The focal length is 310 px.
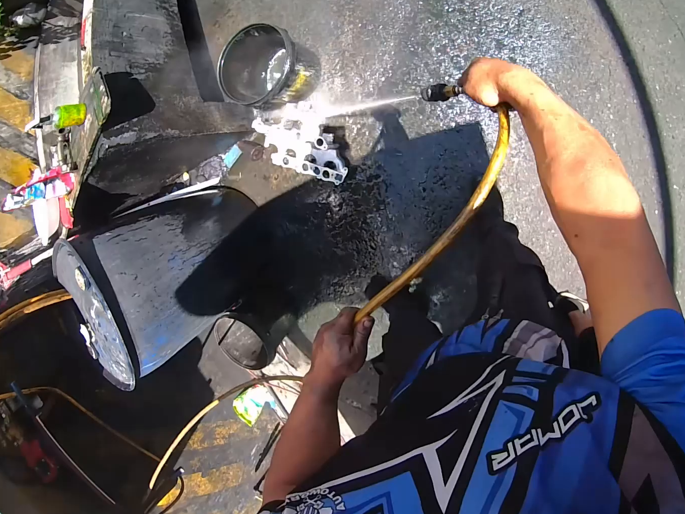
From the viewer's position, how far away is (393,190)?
1220 millimetres

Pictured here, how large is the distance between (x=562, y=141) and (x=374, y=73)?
1.065 m

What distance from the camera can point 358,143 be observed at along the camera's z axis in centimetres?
121.5

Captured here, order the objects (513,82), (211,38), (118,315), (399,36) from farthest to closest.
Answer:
1. (211,38)
2. (399,36)
3. (118,315)
4. (513,82)

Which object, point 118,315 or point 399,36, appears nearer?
point 118,315

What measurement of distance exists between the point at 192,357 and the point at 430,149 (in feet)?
5.479

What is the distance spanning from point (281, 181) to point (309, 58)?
58.7 centimetres

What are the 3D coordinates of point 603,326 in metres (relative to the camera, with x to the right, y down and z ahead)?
(0.212, 0.058, 0.183)

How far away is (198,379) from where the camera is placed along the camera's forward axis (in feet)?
5.277

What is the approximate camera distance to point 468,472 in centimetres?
16.2

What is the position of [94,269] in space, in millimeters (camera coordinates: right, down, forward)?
(-738, 38, 701)

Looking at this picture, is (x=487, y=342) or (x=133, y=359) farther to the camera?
(x=133, y=359)

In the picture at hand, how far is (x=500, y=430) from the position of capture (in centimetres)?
18.3

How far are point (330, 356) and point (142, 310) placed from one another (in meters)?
0.694

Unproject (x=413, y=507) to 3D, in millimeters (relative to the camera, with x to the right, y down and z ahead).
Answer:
(45, 176, 161)

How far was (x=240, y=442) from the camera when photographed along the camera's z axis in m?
1.734

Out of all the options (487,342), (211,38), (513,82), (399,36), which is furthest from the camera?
(211,38)

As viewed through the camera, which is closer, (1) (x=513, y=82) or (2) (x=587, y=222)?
(2) (x=587, y=222)

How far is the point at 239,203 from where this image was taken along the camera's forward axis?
147.4cm

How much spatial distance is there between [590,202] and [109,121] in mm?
1115

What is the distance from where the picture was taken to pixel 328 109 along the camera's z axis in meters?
1.139

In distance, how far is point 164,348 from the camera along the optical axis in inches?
35.92

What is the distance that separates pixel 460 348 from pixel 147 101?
46.19 inches
